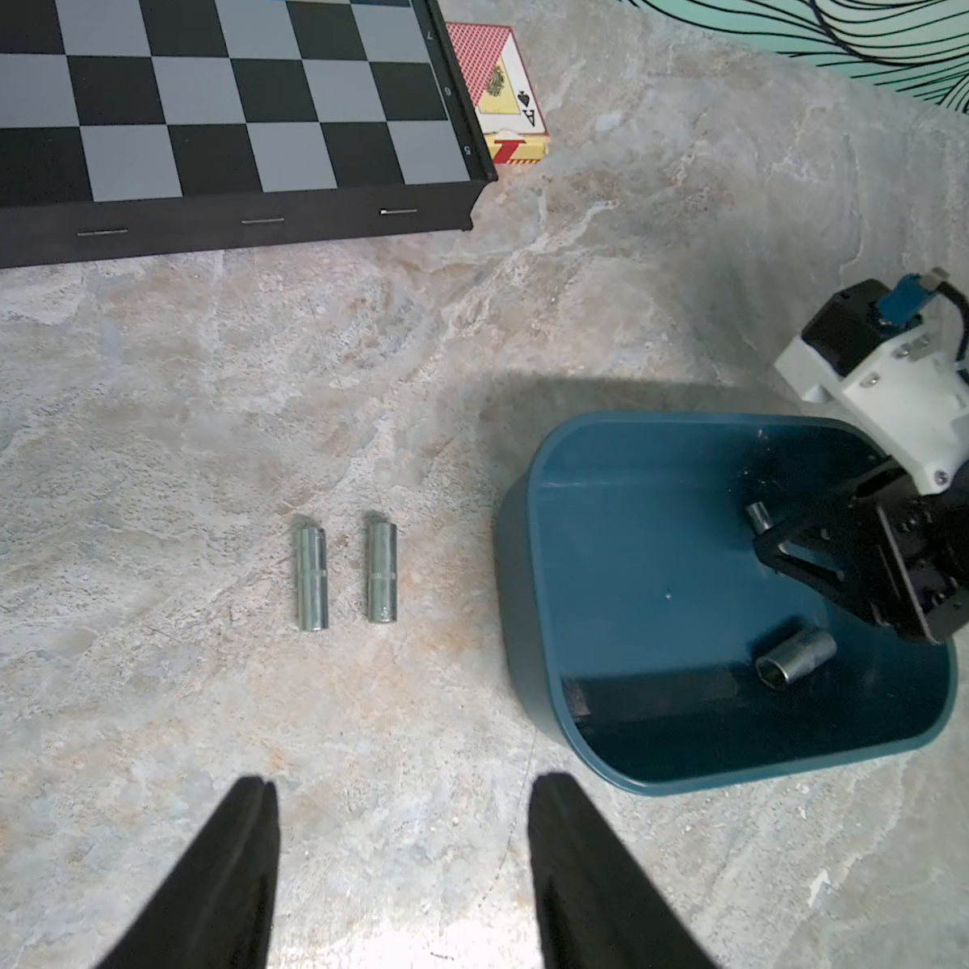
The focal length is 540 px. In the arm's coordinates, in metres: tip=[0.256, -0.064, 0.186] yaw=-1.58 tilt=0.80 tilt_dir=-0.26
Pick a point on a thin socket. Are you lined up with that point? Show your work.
Thin socket: at (379, 533)
Going straight down, the gripper lands at: (314, 718)
Offset right in the picture ≈ 0.028 m
Offset up in the picture ≈ 0.084 m
Picture right, in the arm's axes = (cos(yaw), sin(yaw)) = (cos(-1.58), sin(-1.58)) = (-0.009, -1.000)
Picture up, in the arm's axes = (-sin(yaw), cos(yaw)) = (1.000, -0.009)
Move = offset right × picture right + offset up × picture up = 0.028 × (-0.009, -1.000) + 0.084 × (1.000, -0.009) = (0.084, -0.029) m
Goal = tip + move = (0.256, -0.064) + (0.084, -0.029) = (0.340, -0.093) m
Length of the move = √(0.084² + (-0.029)²) = 0.089 m
Lined up (within 0.02 m)? 0.089 ≥ 0.02, so no
